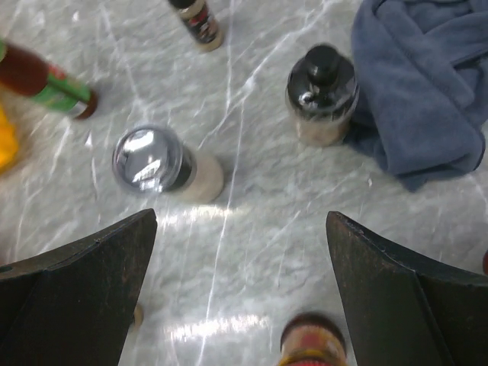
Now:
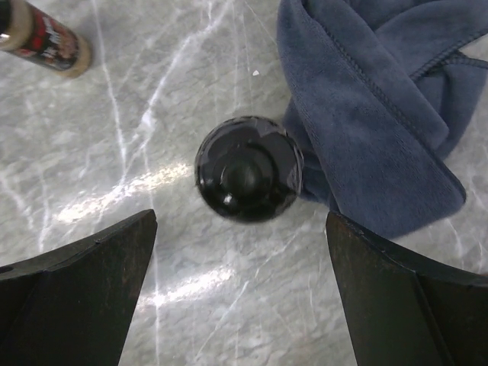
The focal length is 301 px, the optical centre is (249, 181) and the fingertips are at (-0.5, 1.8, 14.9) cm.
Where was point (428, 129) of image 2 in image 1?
[457, 93]
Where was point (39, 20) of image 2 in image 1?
[206, 5]
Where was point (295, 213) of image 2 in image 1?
[346, 161]
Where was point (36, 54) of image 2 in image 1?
[197, 25]
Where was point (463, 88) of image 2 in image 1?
out of view
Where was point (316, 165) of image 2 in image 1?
[368, 121]
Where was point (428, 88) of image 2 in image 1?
[464, 75]
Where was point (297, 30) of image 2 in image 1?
[366, 29]
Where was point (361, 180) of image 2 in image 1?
[401, 122]
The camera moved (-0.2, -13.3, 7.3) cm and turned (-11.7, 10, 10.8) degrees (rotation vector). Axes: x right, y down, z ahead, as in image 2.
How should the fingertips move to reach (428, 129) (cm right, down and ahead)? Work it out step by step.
Same point in image 1: (457, 93)
Lens distortion: small
With the camera's turn undone = (457, 93) rotated by (11.7, -10, -10.8) degrees = (377, 0)
Parallax in y = 0 − 129 = -129 px
Pixels from centre = 0 − 181 = -181 px
Depth = (focal length × move down − pixels from centre × move ahead) ÷ parallax = (301 × (-13.3) − (-181) × 7.3) ÷ (-129) = (-4003.3 − (-1321.3)) ÷ (-129) = -2682 ÷ (-129) = 20.8 cm
Right of the camera ≈ 12.5 cm
Down from the camera ≈ -3.7 cm
Offset = (right, down, depth) − fingertips = (12.5, -3.7, 20.8) − (-0.5, 1.8, 14.9) = (13.0, -5.5, 5.9) cm
Between the fingers? no
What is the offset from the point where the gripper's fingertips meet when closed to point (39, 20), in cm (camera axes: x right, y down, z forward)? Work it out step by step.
Same point in image 1: (206, 5)
Lens distortion: small
With the camera's turn undone = (206, 5) rotated by (11.7, -10, -10.8) degrees = (92, -84)
Parallax in y = -84 − 20 = -104 px
Pixels from centre = -84 − 181 = -265 px
Depth = (focal length × move down − pixels from centre × move ahead) ÷ parallax = (301 × (-13.3) − (-265) × 7.3) ÷ (-104) = (-4003.3 − (-1934.5)) ÷ (-104) = -2068.8 ÷ (-104) = 19.9 cm
Right of the camera ≈ -14.1 cm
Down from the camera ≈ -10.8 cm
Offset = (right, down, depth) − fingertips = (-14.1, -10.8, 19.9) − (-0.5, 1.8, 14.9) = (-13.6, -12.6, 5.0) cm
Between the fingers? no
